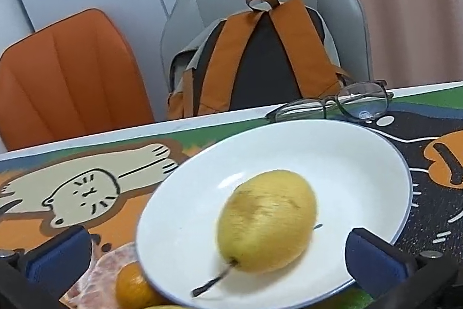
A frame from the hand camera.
The width of the large green-yellow fruit at (x=265, y=225) is 63 millimeters.
Along the camera's viewing axis, the large green-yellow fruit at (x=265, y=225) is 236 millimeters out.
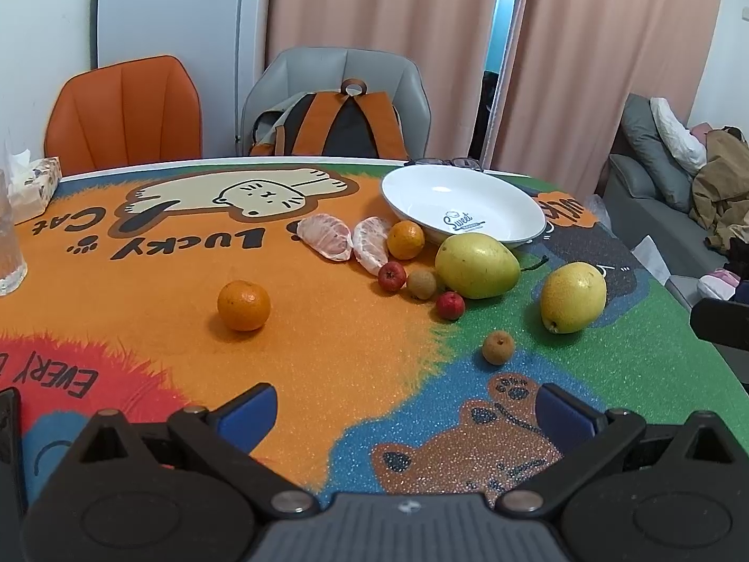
The width of the small brown fruit at (x=498, y=347) is 27 millimeters.
Along the camera's viewing axis, the white plate is 522 millimeters out.
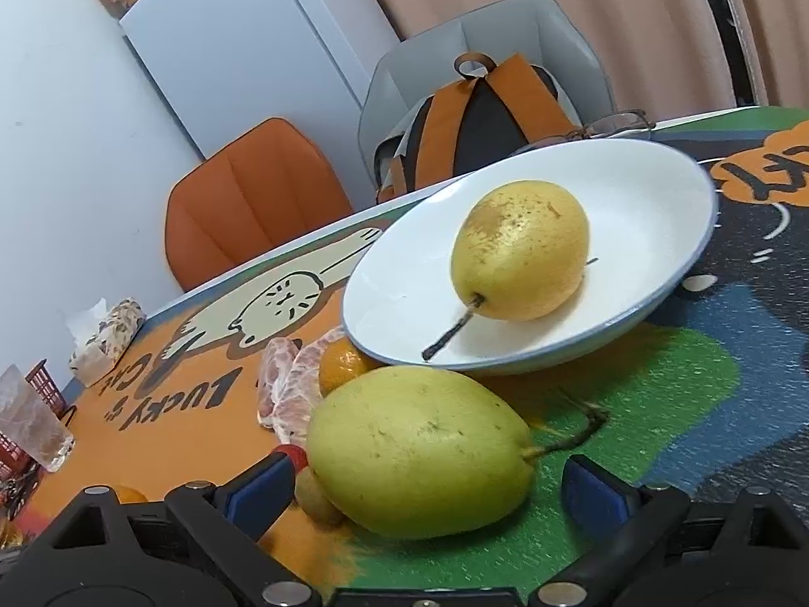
Along the camera's viewing axis, the large green-yellow fruit at (x=417, y=452) is 134 millimeters out.
